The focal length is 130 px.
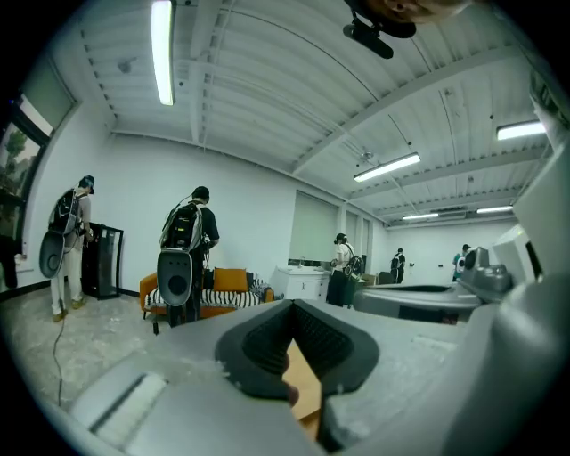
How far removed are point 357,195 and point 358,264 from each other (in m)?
1.942

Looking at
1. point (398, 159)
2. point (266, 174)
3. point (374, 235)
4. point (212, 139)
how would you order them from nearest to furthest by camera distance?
point (398, 159) → point (212, 139) → point (266, 174) → point (374, 235)

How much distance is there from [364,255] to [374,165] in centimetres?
316.3

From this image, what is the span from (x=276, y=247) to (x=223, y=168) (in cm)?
171.3

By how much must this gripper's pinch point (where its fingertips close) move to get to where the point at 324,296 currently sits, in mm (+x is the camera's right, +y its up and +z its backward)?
(689, -1214, -2302)

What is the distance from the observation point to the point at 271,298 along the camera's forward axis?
1717mm

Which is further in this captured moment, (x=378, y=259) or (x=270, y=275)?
(x=378, y=259)

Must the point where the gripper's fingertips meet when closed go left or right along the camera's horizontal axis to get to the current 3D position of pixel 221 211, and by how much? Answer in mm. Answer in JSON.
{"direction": "left", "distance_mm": 1116}

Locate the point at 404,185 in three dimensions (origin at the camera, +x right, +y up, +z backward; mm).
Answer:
(2388, 931, -2183)

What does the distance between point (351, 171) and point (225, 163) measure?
2.398m

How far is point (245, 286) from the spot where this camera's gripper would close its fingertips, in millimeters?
2094

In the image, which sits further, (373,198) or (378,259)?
(378,259)

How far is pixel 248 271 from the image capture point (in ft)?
7.236

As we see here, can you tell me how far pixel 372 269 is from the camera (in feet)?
13.154

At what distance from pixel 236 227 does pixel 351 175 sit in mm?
2490

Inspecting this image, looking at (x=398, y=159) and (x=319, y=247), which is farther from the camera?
(x=319, y=247)

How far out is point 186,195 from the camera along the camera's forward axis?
5.906 feet

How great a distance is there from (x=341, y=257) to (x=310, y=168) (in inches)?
72.04

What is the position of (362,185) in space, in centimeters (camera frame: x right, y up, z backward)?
(173.3, 106.9, -286.3)

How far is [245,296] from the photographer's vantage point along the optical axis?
1.715 metres

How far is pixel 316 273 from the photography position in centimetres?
232.2

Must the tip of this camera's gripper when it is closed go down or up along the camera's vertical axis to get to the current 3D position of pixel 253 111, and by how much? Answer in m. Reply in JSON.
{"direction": "up", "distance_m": 1.627}

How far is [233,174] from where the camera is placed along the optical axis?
219.0cm

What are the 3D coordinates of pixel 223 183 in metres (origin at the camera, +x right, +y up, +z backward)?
(-1.118, 0.819, -2.096)

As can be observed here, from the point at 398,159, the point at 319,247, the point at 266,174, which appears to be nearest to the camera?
the point at 398,159

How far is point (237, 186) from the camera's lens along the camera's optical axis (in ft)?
7.265

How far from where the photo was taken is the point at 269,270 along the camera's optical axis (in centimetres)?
238.7
